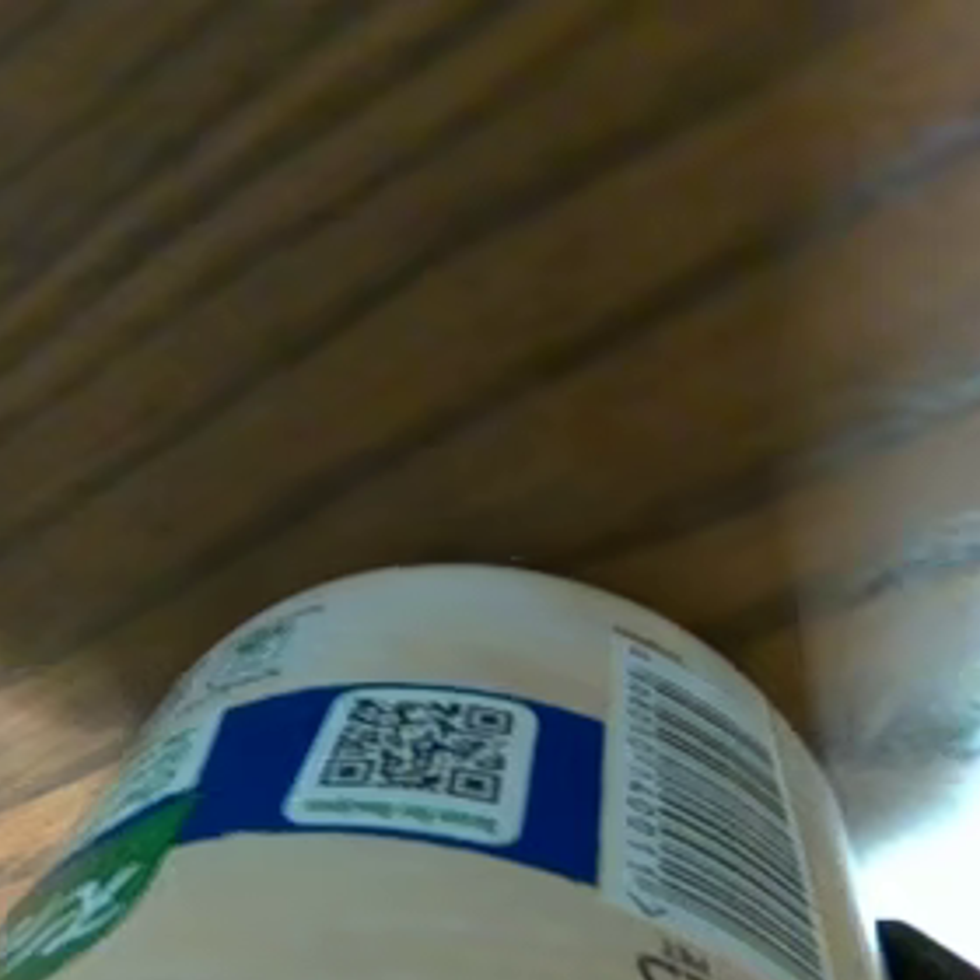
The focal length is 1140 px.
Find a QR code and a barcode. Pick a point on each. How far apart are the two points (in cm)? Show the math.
QR code: at (425, 747), depth ≈ 7.5 cm
Barcode: at (715, 855), depth ≈ 7.3 cm
Difference in the image plane ≈ 2.0 cm
Depth difference = 7.5 - 7.3 = 0.2 cm
Distance = √(difference in the image plane² + depth difference²) = √(2.0² + 0.2²) = 2.0 cm
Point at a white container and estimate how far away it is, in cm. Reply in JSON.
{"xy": [442, 908], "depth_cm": 6.3}
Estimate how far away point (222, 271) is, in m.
0.097
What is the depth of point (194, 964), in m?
0.061
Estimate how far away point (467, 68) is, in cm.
8.6
